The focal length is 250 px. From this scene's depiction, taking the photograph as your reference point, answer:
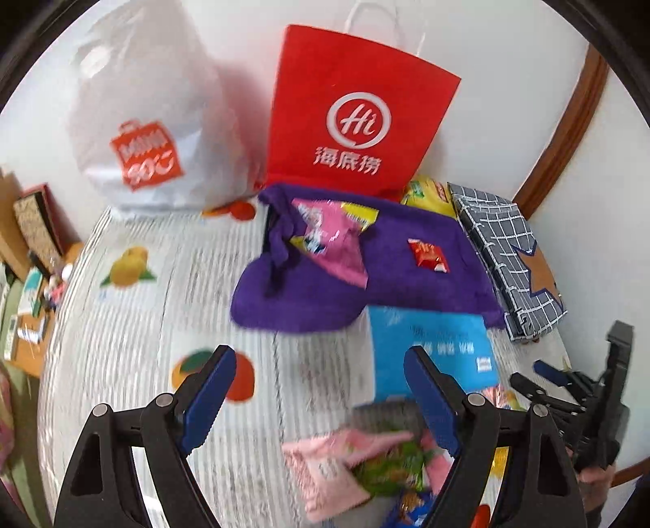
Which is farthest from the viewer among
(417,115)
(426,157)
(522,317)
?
(426,157)

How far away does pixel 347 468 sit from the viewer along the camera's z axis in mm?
164

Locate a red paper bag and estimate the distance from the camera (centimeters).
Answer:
(358, 113), 26.6 centimeters

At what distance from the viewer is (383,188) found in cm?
36.5

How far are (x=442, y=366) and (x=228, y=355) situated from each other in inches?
7.23

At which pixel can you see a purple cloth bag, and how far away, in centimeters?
(365, 280), 30.3 centimeters

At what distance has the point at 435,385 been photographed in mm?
80

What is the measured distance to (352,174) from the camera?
344mm

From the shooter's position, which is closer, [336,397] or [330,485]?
[330,485]

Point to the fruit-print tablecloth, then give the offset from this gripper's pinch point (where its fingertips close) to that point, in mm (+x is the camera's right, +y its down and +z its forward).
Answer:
(142, 325), offset (-190, 11, 84)

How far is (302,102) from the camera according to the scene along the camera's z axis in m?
0.25

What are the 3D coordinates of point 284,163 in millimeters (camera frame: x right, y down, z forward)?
(-50, -169, 322)

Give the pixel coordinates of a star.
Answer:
(542, 272)

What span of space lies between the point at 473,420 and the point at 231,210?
1.199 feet

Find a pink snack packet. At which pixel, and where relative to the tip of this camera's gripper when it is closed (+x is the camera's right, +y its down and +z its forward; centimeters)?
(333, 243), offset (1.5, -7.7, 14.0)

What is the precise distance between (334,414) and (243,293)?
143 millimetres

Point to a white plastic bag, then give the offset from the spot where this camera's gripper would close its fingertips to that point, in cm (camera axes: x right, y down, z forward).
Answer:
(142, 121), offset (-19.4, -21.0, 4.6)

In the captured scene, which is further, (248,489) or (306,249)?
(306,249)

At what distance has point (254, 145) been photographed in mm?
373

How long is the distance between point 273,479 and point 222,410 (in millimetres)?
78

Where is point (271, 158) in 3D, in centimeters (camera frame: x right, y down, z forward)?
(-6.9, -17.3, 31.2)

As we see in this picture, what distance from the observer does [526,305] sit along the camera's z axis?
322 mm

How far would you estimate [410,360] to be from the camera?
0.10 metres
